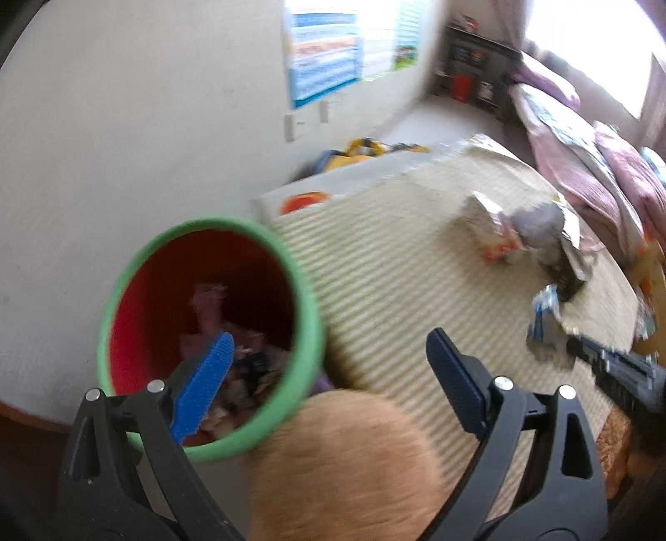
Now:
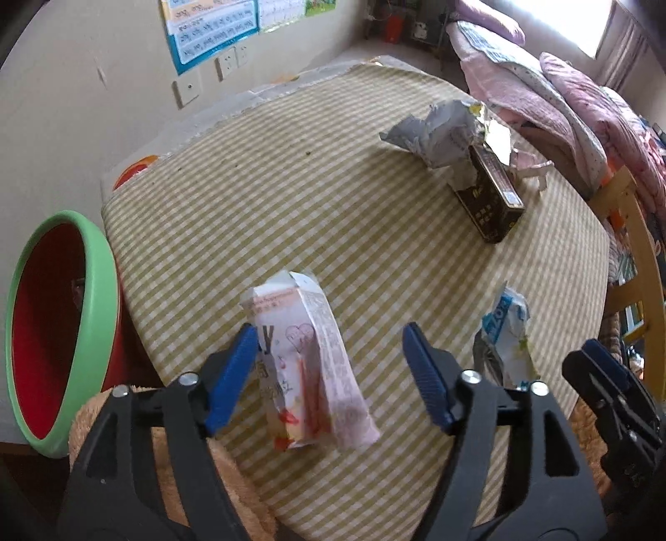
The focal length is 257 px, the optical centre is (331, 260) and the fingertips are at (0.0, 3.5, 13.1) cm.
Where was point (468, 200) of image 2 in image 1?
[553, 272]
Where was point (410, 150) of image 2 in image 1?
[519, 232]
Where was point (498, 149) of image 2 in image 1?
[571, 235]
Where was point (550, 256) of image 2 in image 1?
[595, 314]
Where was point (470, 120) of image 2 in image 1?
[562, 220]
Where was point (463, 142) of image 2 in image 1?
[555, 233]
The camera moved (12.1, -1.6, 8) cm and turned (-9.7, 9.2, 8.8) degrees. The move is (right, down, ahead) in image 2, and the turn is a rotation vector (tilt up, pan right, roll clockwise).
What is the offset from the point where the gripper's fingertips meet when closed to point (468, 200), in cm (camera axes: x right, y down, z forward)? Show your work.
Match in image 1: (553, 272)
Lens distortion: too large to triangulate
Depth ≈ 20.7 cm
Right of the camera ≈ 12.7 cm
Down from the camera ≈ -5.5 cm
Offset = (right, down, depth) - fingertips = (12.7, -5.5, 20.7) - (0.0, 3.5, 13.1) = (12.7, -9.0, 7.6) cm
Would the fingertips close on that exact spot? no
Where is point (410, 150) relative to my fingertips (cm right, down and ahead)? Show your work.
Match in image 1: (519, 232)
Lens distortion: too large to triangulate
Depth ≈ 22.1 cm
Right of the camera ≈ 7.6 cm
Down from the camera ≈ -10.6 cm
Offset = (right, down, depth) - fingertips = (7.6, -10.6, 22.1) - (0.0, 3.5, 13.1) = (7.6, -14.1, 9.0) cm
Would the fingertips close on that exact spot? no
